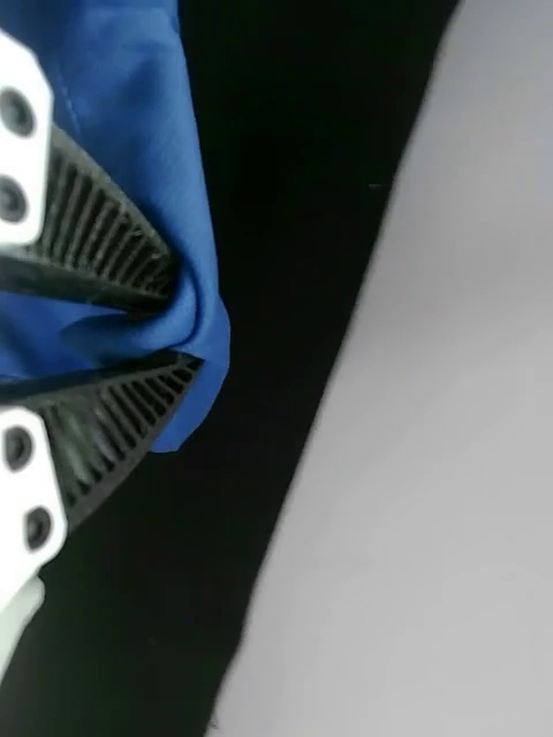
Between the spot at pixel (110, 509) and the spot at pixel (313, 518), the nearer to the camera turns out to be the spot at pixel (110, 509).
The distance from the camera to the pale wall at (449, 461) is 29.6 cm.
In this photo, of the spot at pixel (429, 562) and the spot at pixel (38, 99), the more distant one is the spot at pixel (429, 562).
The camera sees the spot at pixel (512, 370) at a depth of 28.8 cm.
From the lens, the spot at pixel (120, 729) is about 27.9 cm away.
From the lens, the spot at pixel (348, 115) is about 30.4 cm away.
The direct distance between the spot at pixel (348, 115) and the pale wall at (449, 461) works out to 20.7 cm.
